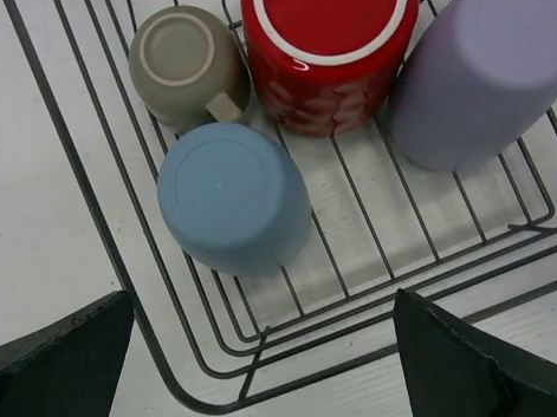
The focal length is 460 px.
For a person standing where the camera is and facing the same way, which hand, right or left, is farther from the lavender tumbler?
left
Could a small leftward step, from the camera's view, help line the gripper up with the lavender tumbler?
no
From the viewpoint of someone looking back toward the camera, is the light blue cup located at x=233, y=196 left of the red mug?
no
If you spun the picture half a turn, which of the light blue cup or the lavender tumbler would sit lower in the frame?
the lavender tumbler
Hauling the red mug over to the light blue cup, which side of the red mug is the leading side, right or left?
left
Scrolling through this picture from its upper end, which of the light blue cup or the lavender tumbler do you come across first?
the lavender tumbler
